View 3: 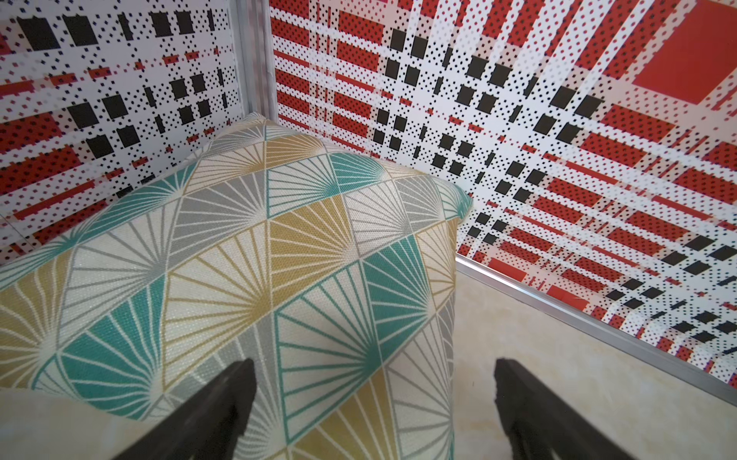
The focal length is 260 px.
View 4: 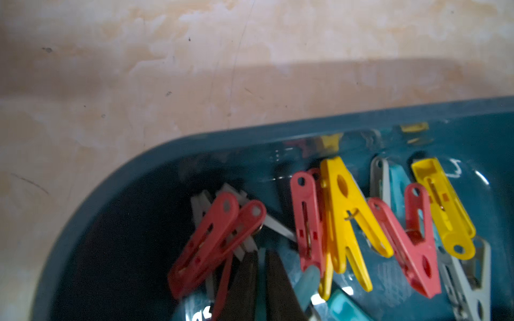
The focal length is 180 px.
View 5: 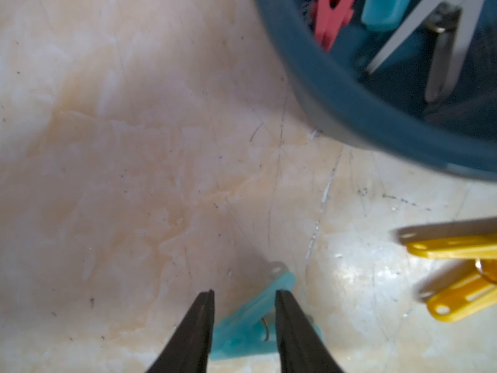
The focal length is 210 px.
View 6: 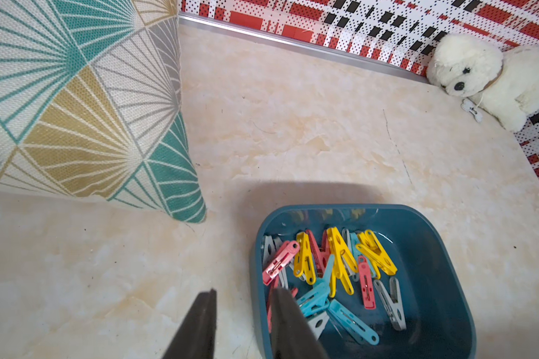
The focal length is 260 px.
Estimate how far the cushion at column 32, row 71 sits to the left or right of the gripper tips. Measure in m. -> 0.142 meters left
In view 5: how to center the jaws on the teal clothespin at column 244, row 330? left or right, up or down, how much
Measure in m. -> 0.001 meters right; 0.026 meters down
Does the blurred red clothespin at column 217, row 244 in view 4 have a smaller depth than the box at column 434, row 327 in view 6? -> yes
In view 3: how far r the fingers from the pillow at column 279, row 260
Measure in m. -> 0.125 meters
